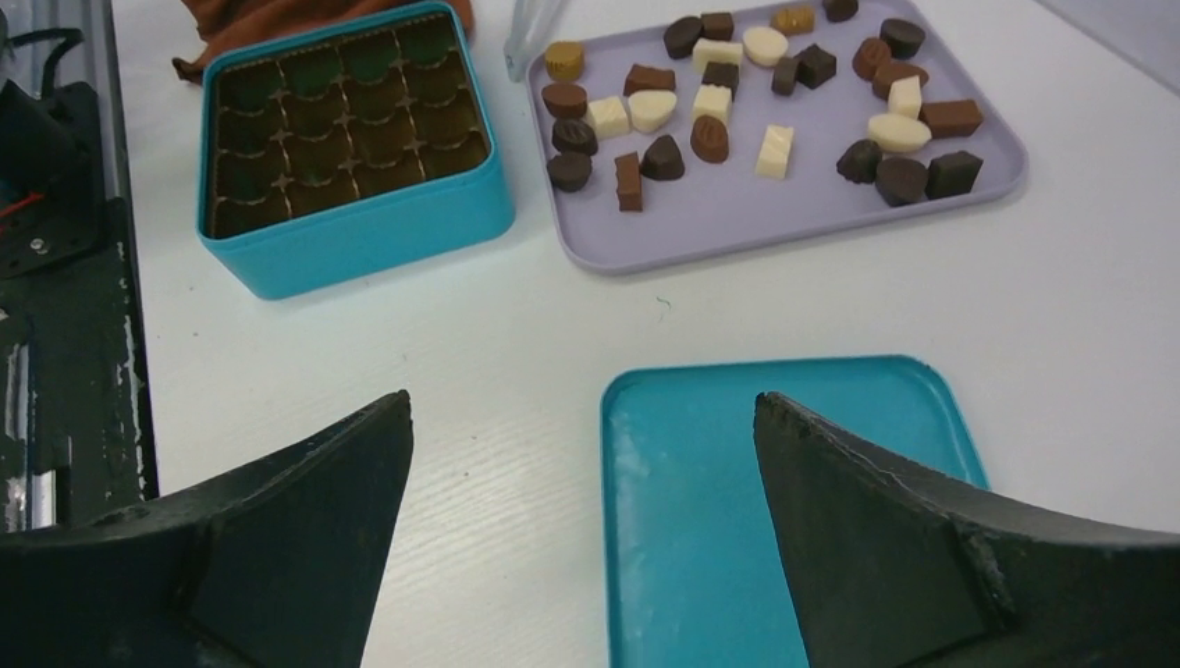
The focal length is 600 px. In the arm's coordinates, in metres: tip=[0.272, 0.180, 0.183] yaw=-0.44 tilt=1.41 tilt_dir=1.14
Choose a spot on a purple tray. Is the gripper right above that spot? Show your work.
Purple tray: at (722, 212)
Spot straight below the gripper: (603, 540)
Error right in the picture ≈ 0.081 m
Error up in the picture ≈ 0.204 m
Picture right, in the arm's axes = (cos(yaw), sin(yaw)) = (cos(-0.44), sin(-0.44)) = (0.905, -0.426)
Picture up, in the arm's axes = (-sin(yaw), cos(yaw)) = (0.426, 0.905)
Move = error right × picture right + error up × picture up = 0.081 × (0.905, -0.426) + 0.204 × (0.426, 0.905) = (0.160, 0.150) m
New position = tip + move = (0.272, 0.180) + (0.160, 0.150) = (0.432, 0.330) m
Distance to move = √(0.160² + 0.150²) = 0.219 m
Lined up (within 0.02 m)? 0.219 ≥ 0.02, so no
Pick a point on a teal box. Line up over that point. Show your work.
Teal box: at (354, 184)
Spot straight below the gripper: (603, 540)
Error right in the picture ≈ -0.150 m
Error up in the picture ≈ 0.209 m
Picture right, in the arm's axes = (cos(yaw), sin(yaw)) = (cos(-0.44), sin(-0.44)) = (0.905, -0.426)
Picture up, in the arm's axes = (-sin(yaw), cos(yaw)) = (0.426, 0.905)
Move = error right × picture right + error up × picture up = -0.150 × (0.905, -0.426) + 0.209 × (0.426, 0.905) = (-0.047, 0.253) m
New position = tip + move = (0.272, 0.180) + (-0.047, 0.253) = (0.225, 0.433) m
Distance to move = √((-0.047)² + 0.253²) = 0.257 m
Lined up before moving (within 0.02 m)? 0.257 ≥ 0.02, so no
